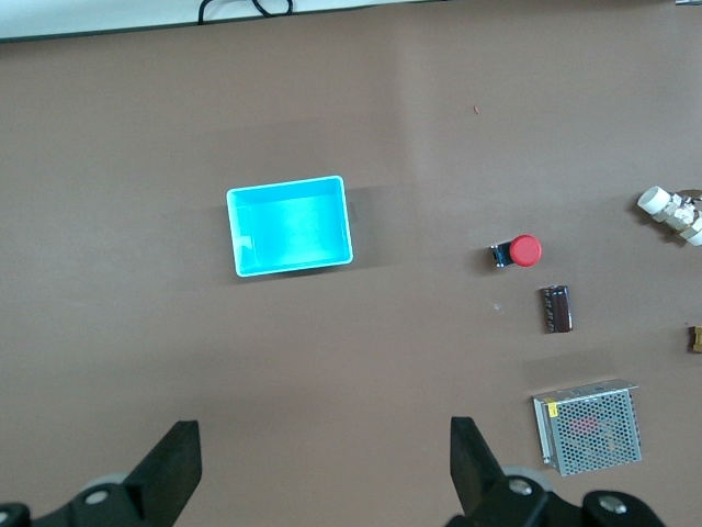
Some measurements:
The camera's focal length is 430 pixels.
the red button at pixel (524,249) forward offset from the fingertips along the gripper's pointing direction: 35.6 centimetres
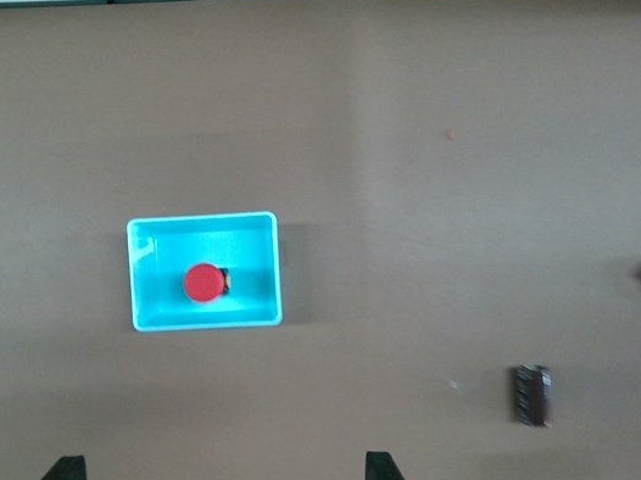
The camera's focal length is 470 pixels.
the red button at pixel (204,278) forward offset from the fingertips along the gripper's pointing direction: 28.7 centimetres
